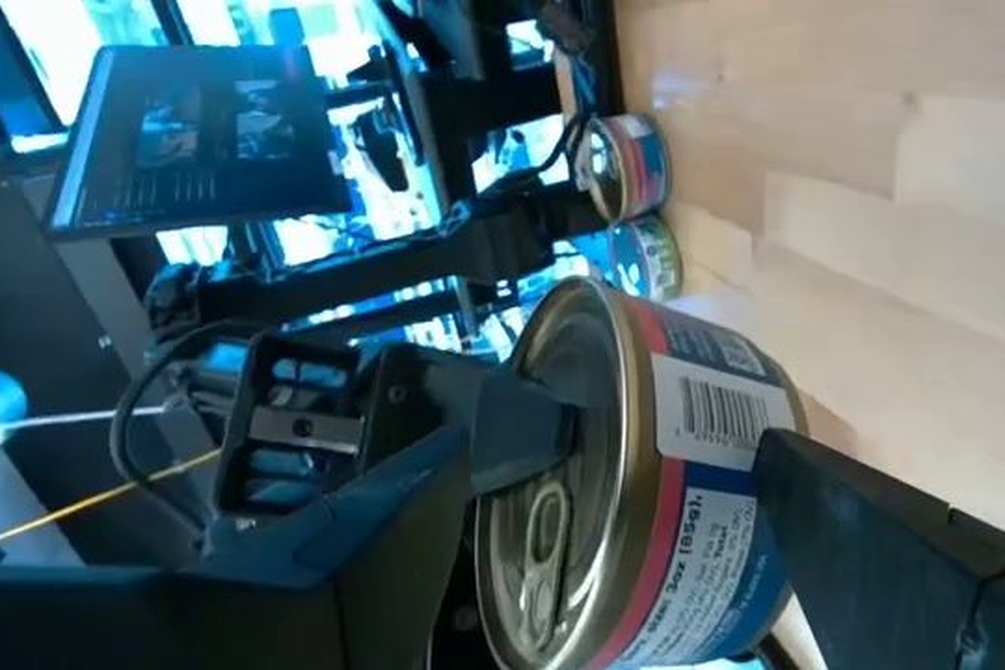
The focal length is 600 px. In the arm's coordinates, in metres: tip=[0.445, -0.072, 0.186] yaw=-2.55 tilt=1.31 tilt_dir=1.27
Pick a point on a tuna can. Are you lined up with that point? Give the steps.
Tuna can: at (631, 579)
Where the gripper would land if it went straight down: (688, 422)
Gap right in the picture ≈ 0.021 m, ignoring height (the point only appears left of the landing spot because of the viewpoint)
Gap up in the picture ≈ -0.008 m
Picture right, in the arm's axes = (cos(yaw), sin(yaw)) = (cos(-2.55), sin(-2.55)) = (-0.830, -0.558)
Picture up, in the arm's axes = (-sin(yaw), cos(yaw)) = (0.558, -0.830)
Move = gap right · picture right + gap up · picture up = 0.021 · (-0.830, -0.558) + (-0.008) · (0.558, -0.830) = (-0.022, -0.005) m
Goal = tip + move = (0.445, -0.072) + (-0.022, -0.005) = (0.423, -0.077) m
Length of the move = √((-0.022)² + (-0.005)²) = 0.023 m
Lined up (within 0.02 m)? 0.023 ≥ 0.02, so no
